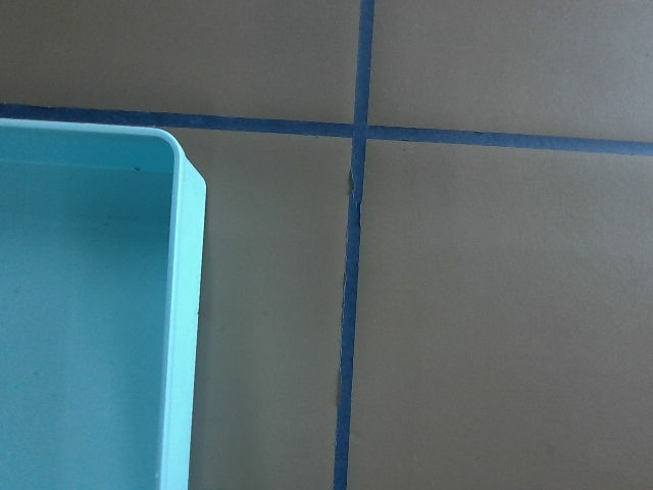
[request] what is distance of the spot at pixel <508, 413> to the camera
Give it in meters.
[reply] 0.362 meters
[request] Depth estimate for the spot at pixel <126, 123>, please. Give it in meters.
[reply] 0.350 meters
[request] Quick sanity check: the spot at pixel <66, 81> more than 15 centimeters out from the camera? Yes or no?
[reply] yes
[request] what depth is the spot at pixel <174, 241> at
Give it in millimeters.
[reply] 246 millimeters
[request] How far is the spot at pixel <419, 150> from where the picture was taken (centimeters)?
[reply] 35.7 centimeters
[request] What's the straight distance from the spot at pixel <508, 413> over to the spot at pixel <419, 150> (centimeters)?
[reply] 21.3 centimeters
